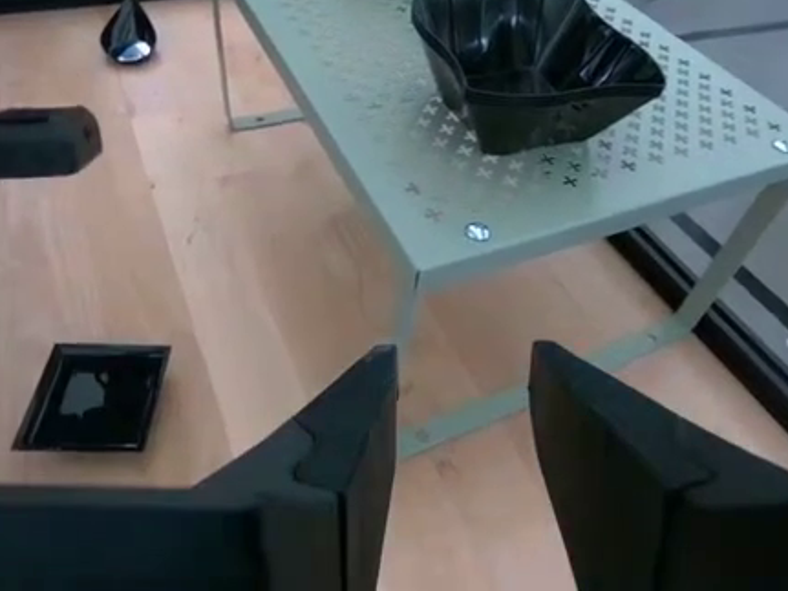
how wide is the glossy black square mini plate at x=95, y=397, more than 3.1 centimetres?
Yes.

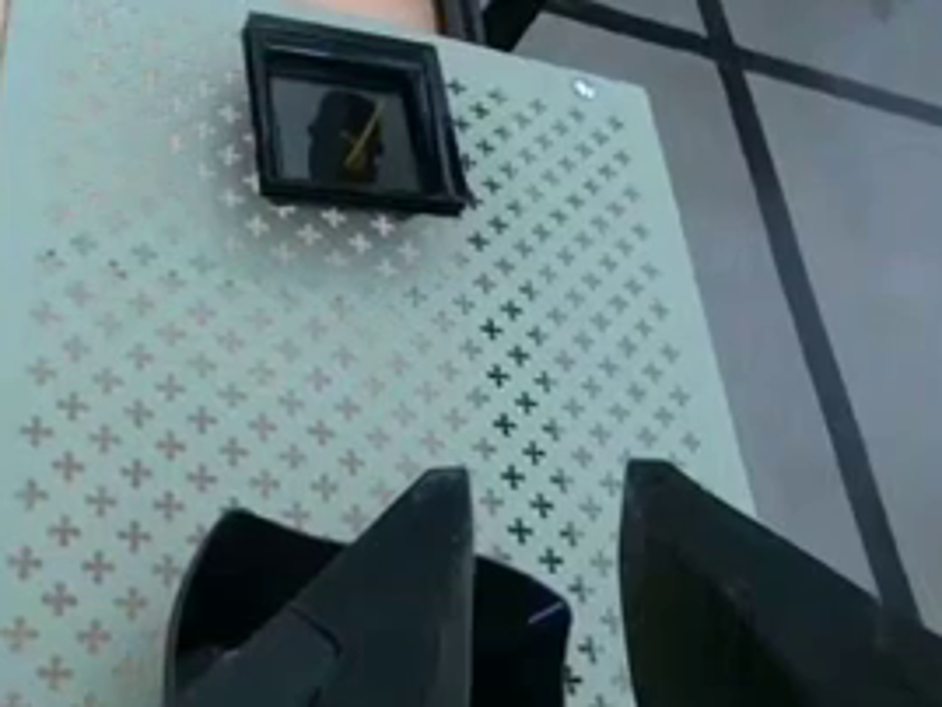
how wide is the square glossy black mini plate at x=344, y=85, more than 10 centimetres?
No.

